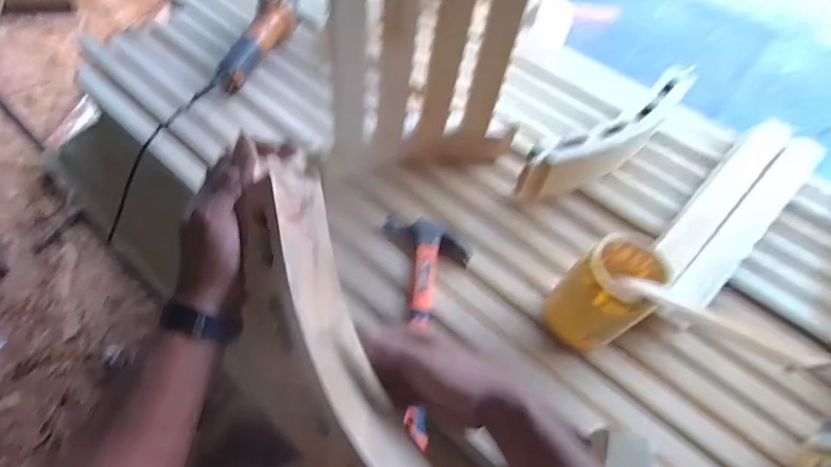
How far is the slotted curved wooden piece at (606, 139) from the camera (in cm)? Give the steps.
Endpoints: (515, 184), (691, 85)
Real size ≈ 31.1 cm
Size in the image = √((691 - 515)² + (184 - 85)²) = 202 px
Focal length ≈ 460 px
Depth = focal length × real size / size in the image = 460 × 31.1 / 202 = 70.8 cm
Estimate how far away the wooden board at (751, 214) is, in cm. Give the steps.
Endpoints: (805, 137), (677, 300)
Real size ≈ 29.6 cm
Size in the image = √((805 - 677)² + (300 - 137)²) = 207 px
Depth = focal length × real size / size in the image = 460 × 29.6 / 207 = 65.8 cm
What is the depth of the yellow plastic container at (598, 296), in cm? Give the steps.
Endpoints: (554, 337), (655, 250)
Real size ≈ 16.5 cm
Size in the image = √((655 - 554)² + (337 - 250)²) = 133 px
Depth = focal length × real size / size in the image = 460 × 16.5 / 133 = 57.1 cm
